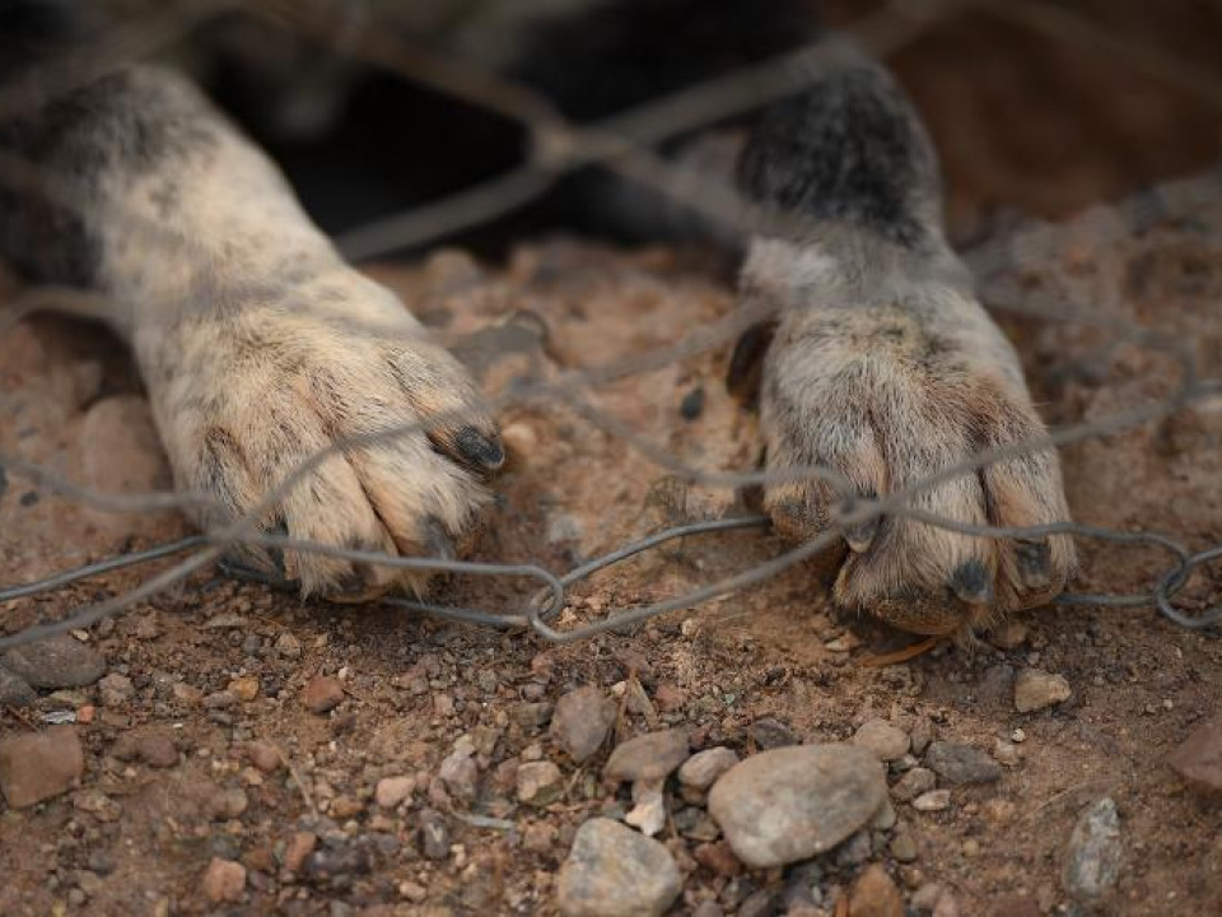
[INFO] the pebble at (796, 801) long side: 3 cm
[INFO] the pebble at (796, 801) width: 2 cm
